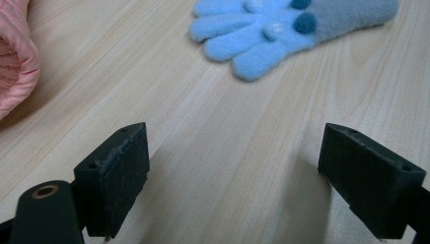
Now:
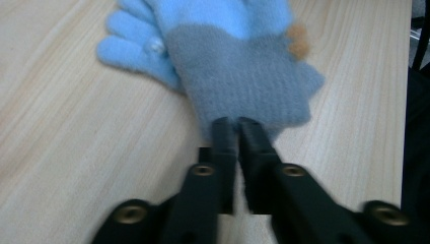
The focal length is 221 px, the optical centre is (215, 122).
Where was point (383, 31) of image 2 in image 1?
out of view
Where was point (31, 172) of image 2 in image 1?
[99, 104]
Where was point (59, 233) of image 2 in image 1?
hidden
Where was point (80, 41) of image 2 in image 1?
[149, 12]
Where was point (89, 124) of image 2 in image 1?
[151, 72]
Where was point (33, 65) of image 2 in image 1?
[110, 27]
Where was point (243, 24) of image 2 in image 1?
out of view
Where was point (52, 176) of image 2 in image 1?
[115, 109]
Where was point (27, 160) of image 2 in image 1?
[97, 95]
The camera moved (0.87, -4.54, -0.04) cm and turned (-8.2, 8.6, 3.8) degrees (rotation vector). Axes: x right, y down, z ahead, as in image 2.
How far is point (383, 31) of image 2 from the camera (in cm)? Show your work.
Match in image 1: out of view, so can't triangulate
Depth ≈ 17.1 cm
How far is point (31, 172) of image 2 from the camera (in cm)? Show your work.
Match in image 1: (99, 104)
Lens distortion: small
Corrected for the turn = (99, 104) rotated by (8.2, -8.6, -3.8) degrees = (47, 78)
Disparity in y = 78 − 172 = -94 px
Pixels from centre = 78 − 122 = -44 px
Depth = (focal length × move down − pixels from centre × move ahead) / disparity = (221 × (-4.54) − (-44) × (-0.04)) / (-94) = (-1003.34 − 1.76) / (-94) = -1005.1 / (-94) = 10.7 cm
